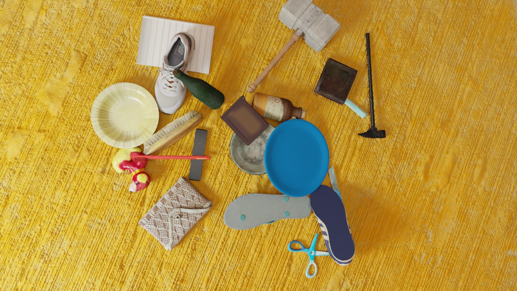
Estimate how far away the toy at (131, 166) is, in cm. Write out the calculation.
Edge pixels: (120, 148), (142, 189)
Actual span parallel to the image plane ≈ 13.1 cm
Span in the image = √((142 - 120)² + (189 - 148)²) = 47 px
Focal length ≈ 370 px
Distance = focal length × actual span / span in the image = 370 × 13.1 / 47 = 103.1 cm
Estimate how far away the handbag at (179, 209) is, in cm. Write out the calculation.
Edge pixels: (197, 190), (154, 236)
Actual span parallel to the image plane ≈ 18.1 cm
Span in the image = √((197 - 154)² + (236 - 190)²) = 63 px
Distance = focal length × actual span / span in the image = 370 × 18.1 / 63 = 106.3 cm
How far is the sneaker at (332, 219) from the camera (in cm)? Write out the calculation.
Edge pixels: (320, 185), (350, 263)
Actual span parallel to the image plane ≈ 24.5 cm
Span in the image = √((350 - 320)² + (263 - 185)²) = 84 px
Distance = focal length × actual span / span in the image = 370 × 24.5 / 84 = 107.9 cm
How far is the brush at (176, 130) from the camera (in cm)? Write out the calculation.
Edge pixels: (143, 152), (200, 114)
Actual span parallel to the image plane ≈ 19.6 cm
Span in the image = √((200 - 143)² + (152 - 114)²) = 69 px
Distance = focal length × actual span / span in the image = 370 × 19.6 / 69 = 105.1 cm
